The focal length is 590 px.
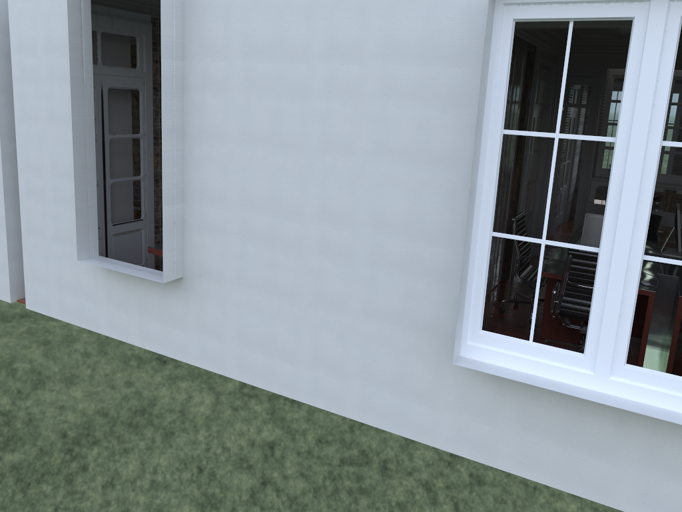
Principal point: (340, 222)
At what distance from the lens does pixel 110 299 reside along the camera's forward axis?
496 centimetres

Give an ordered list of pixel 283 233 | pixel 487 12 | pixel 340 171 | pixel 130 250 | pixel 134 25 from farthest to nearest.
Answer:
1. pixel 130 250
2. pixel 134 25
3. pixel 283 233
4. pixel 340 171
5. pixel 487 12

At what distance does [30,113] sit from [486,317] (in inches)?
183

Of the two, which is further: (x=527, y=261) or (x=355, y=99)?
(x=527, y=261)

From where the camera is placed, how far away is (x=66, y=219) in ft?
16.7

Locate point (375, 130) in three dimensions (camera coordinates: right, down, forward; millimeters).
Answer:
(206, -556, 3541)

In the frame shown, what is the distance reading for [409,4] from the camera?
3318 millimetres

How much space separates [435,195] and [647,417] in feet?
5.24

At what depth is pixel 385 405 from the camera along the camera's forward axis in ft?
12.5

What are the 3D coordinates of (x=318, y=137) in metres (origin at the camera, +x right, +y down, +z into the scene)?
(-0.15, -0.54, 3.74)

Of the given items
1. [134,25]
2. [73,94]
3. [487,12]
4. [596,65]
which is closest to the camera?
[487,12]

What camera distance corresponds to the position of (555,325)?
5397 millimetres

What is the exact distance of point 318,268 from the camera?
3.89m

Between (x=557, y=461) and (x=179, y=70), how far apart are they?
3481 mm

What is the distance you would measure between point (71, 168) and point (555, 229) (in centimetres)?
792

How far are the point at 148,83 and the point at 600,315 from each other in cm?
484

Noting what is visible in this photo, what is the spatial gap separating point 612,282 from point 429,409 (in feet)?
4.57

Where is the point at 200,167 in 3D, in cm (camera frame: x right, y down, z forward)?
(-101, -40, 425)

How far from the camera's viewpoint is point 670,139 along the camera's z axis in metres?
7.88

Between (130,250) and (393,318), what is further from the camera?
(130,250)

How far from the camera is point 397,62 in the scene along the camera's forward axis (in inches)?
134

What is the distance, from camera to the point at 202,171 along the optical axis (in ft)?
13.9

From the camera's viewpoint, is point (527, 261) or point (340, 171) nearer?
point (340, 171)
